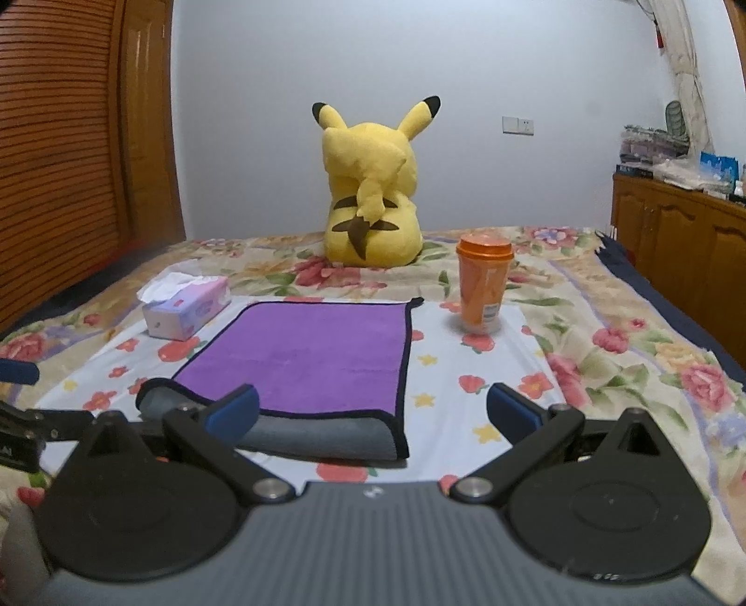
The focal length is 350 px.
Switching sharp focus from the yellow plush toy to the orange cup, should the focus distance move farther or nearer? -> nearer
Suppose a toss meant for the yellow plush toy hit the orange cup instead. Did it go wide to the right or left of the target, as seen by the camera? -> right
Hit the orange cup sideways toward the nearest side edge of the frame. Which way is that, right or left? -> right
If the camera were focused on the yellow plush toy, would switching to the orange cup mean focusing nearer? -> yes
